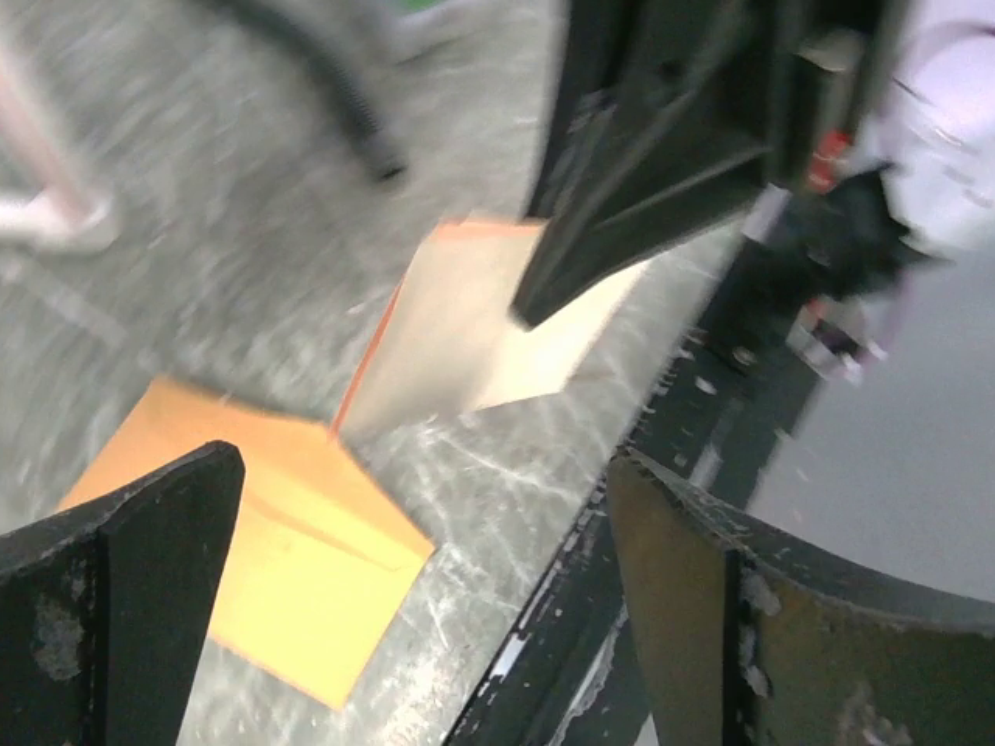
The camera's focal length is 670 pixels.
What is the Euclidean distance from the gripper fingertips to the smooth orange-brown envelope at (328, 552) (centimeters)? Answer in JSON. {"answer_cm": 33}
